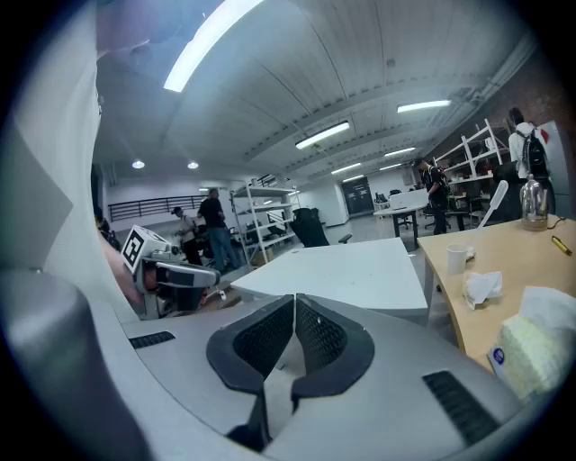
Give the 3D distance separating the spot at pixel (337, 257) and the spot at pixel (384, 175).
~6.25 meters
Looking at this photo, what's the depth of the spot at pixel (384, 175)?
~5.06 meters
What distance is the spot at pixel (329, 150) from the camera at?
~3.94 meters
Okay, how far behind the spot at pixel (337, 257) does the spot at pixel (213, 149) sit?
~1.82 meters
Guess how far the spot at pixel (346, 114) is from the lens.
~2.28 meters
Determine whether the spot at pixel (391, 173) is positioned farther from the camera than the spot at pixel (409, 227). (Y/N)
Y
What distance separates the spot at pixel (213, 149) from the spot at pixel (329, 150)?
~3.34 meters
